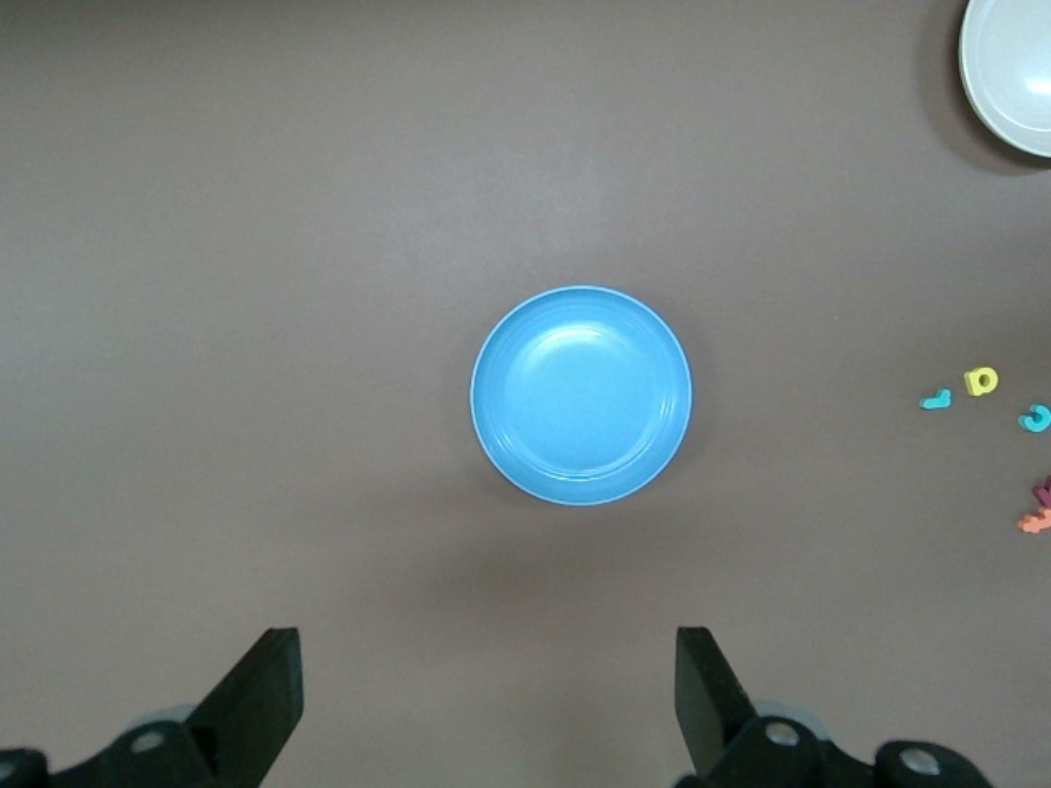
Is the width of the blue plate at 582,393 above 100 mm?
yes
